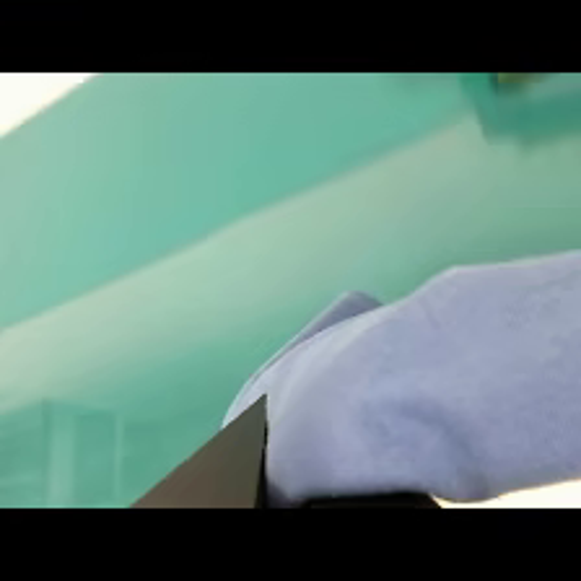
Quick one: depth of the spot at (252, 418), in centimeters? Depth: 14.8cm.
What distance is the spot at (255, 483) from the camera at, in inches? Roughly 4.5in.
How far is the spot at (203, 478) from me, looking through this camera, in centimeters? Maybe 11.5cm.
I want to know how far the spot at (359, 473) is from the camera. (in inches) Roughly 4.0in.
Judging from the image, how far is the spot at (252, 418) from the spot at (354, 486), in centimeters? About 4.4cm.
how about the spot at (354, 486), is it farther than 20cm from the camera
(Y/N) N
